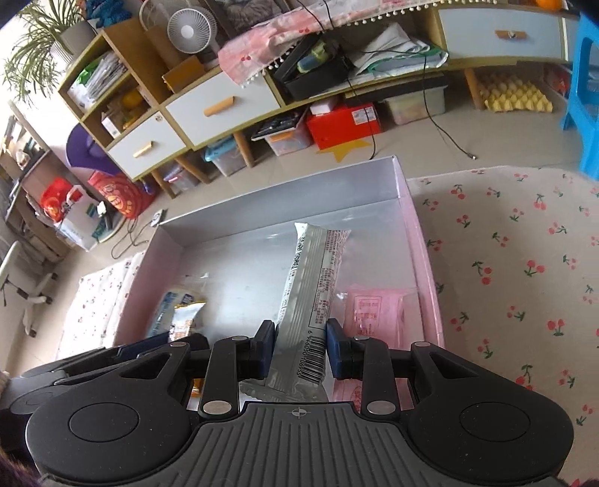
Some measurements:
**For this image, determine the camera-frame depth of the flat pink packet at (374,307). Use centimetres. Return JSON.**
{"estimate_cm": 15.3}

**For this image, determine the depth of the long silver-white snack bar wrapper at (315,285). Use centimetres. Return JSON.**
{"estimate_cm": 13.8}

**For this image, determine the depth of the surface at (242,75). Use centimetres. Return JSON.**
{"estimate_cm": 68.7}

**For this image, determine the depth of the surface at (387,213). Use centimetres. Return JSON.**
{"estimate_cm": 22.0}

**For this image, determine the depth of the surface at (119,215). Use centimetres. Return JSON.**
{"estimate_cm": 137.8}

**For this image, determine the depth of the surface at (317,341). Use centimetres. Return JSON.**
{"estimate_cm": 12.5}

